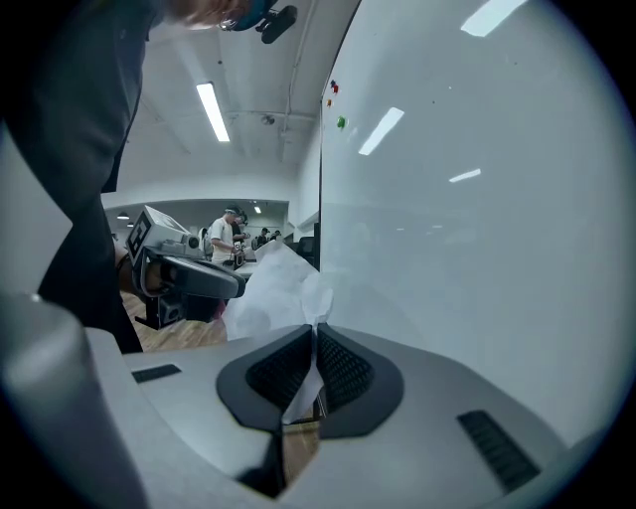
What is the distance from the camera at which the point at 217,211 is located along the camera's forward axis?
137.18 inches

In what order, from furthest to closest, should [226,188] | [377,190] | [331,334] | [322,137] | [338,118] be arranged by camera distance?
1. [226,188]
2. [322,137]
3. [338,118]
4. [377,190]
5. [331,334]

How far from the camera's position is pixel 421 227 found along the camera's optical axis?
127 millimetres

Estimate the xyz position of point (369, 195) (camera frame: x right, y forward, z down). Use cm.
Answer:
(7.9, 21.7, -9.0)

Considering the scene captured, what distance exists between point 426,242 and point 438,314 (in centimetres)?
6.6

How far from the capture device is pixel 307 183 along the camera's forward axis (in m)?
2.481

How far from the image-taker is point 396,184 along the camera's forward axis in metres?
0.157

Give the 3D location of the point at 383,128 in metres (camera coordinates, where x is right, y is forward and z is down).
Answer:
(0.091, 0.164, -0.175)

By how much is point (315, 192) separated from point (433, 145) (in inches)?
81.80

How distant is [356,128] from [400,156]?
0.524 feet

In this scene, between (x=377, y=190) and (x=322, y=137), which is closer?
(x=377, y=190)

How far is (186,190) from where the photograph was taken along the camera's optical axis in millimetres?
2814

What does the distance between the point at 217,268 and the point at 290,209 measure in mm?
3734

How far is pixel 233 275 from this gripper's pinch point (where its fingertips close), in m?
0.099

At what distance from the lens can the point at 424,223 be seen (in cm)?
12.2

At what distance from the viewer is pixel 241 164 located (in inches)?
123.00

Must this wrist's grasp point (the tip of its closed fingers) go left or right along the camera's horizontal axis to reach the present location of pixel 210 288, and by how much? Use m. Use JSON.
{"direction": "left", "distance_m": 0.106}

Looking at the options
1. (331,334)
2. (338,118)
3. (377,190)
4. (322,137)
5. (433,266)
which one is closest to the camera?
(331,334)

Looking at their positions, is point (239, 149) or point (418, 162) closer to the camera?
point (418, 162)

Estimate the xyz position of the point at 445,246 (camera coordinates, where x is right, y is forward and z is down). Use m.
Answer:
(0.105, 0.102, -0.006)

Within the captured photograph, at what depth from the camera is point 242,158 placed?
3.091 m

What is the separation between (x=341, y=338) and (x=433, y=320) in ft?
0.307

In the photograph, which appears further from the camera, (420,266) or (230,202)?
(230,202)

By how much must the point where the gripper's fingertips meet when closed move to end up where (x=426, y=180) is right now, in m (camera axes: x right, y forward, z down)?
(0.109, 0.009, -0.122)

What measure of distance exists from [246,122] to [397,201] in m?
3.242

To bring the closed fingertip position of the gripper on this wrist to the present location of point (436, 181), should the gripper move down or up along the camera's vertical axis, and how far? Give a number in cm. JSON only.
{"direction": "up", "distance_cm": 11.7}

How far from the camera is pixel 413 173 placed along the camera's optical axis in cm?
12.9
